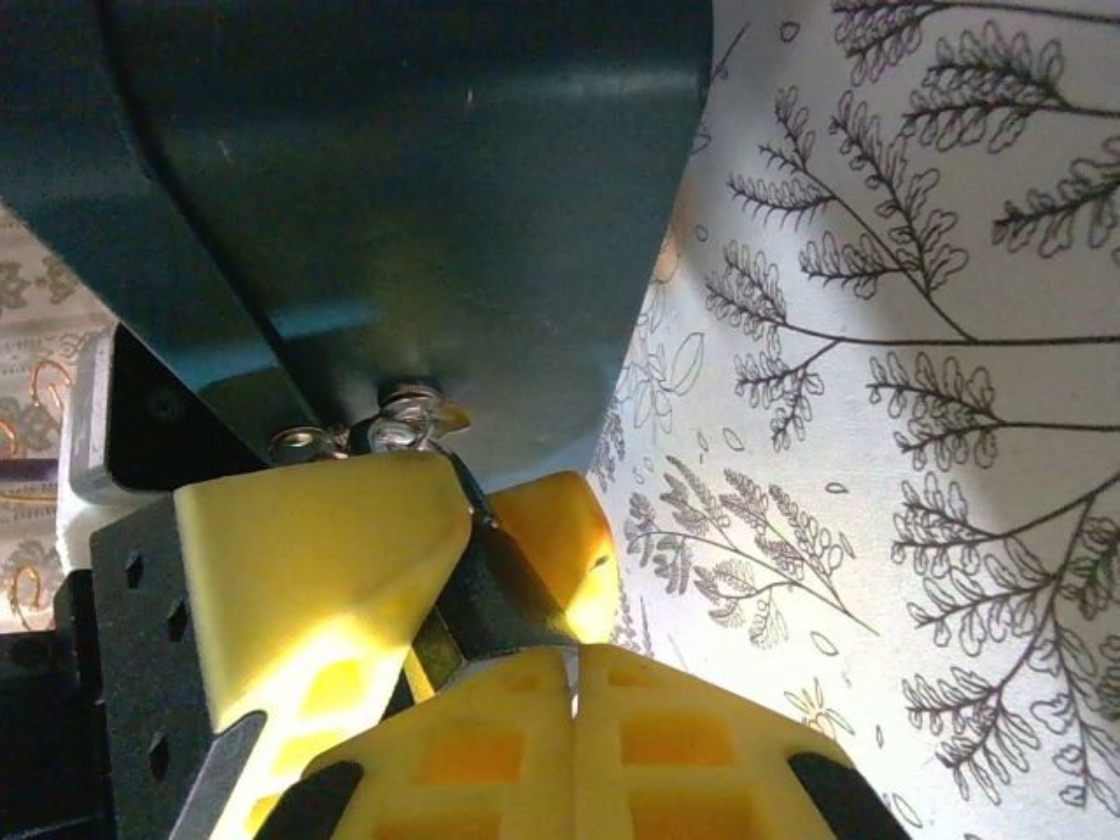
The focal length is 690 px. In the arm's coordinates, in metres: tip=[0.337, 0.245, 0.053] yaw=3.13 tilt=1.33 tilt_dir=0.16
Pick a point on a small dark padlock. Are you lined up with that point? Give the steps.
Small dark padlock: pixel (499, 578)
Going straight down, the gripper lands at: (573, 679)
Offset right in the image: about -0.014 m
Offset up in the image: about 0.008 m
Image right, in the arm's axes = (cos(yaw), sin(yaw)) = (cos(3.13), sin(3.13)) = (-1.000, 0.012)
Image up, in the arm's axes = (-sin(yaw), cos(yaw)) = (-0.012, -1.000)
Move = offset right * image right + offset up * image up = -0.014 * (-1.000, 0.012) + 0.008 * (-0.012, -1.000) = (0.014, -0.008) m
New position = tip + move = (0.337, 0.245) + (0.014, -0.008) = (0.351, 0.237) m
Distance to move = sqrt(0.014^2 + (-0.008)^2) = 0.016 m
Lined up (within 0.02 m)? 0.016 < 0.02, so yes
